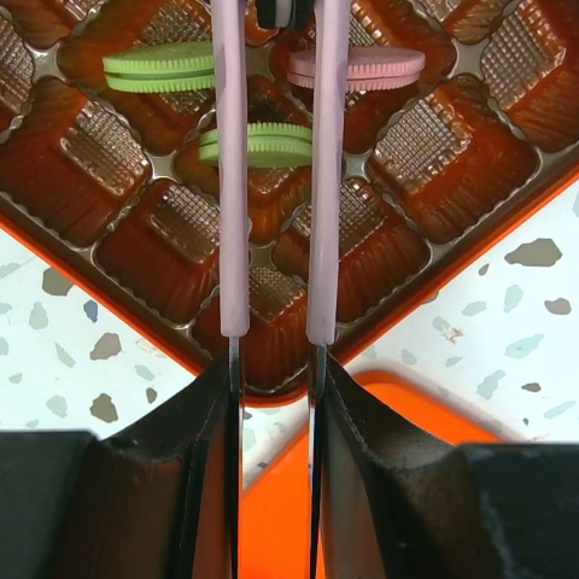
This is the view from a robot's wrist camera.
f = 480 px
range to the orange compartment box at x=532, y=87 from gripper tips (millimeters):
138
